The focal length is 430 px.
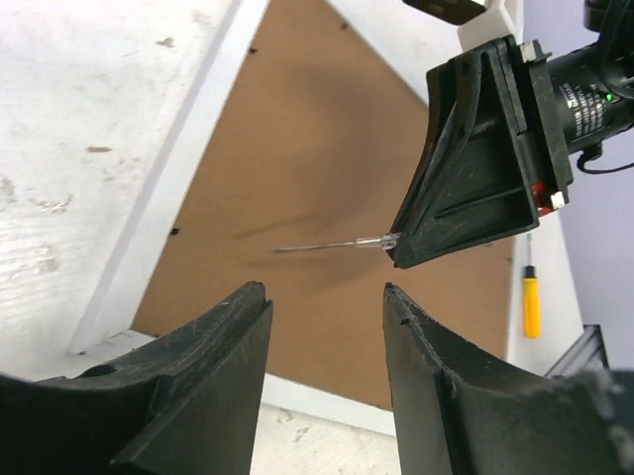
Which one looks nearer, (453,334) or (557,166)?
(453,334)

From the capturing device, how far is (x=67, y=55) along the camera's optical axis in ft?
0.832

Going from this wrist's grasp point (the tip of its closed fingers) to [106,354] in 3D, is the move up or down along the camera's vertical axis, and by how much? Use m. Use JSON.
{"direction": "down", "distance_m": 0.045}

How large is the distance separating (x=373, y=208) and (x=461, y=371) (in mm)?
310

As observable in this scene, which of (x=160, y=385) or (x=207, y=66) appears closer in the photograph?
(x=160, y=385)

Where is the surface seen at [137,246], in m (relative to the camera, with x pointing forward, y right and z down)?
(0.249, -0.102, 0.005)

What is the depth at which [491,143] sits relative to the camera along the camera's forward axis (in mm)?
228

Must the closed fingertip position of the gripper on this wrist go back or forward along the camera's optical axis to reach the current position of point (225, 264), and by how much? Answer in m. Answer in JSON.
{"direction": "forward", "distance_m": 0.126}

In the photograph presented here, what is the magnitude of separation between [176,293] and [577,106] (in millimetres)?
246

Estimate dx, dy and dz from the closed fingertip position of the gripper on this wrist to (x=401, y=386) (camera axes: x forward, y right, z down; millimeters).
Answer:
(-52, 17, 15)

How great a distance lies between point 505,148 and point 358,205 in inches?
6.13

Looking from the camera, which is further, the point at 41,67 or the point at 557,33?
the point at 557,33

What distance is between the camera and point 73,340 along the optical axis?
0.763ft

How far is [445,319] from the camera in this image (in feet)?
1.403

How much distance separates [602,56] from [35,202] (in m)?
0.315

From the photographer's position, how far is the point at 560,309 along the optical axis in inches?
26.22

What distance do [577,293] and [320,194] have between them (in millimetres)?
660

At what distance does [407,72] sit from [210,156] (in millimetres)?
289

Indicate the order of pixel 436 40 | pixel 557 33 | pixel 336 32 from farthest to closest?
1. pixel 557 33
2. pixel 436 40
3. pixel 336 32

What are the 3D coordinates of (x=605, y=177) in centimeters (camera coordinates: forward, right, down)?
(70.3, 49.3, -10.2)

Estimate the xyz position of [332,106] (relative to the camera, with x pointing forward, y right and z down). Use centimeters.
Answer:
(36.5, 1.3, -11.1)

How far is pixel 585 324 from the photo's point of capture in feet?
2.521

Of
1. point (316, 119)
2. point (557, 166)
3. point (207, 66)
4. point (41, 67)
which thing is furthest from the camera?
point (316, 119)

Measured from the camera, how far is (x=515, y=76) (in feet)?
0.718

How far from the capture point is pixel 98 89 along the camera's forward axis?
26.2 cm

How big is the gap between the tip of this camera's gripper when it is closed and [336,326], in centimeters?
18.5

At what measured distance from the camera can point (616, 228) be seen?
27.67 inches
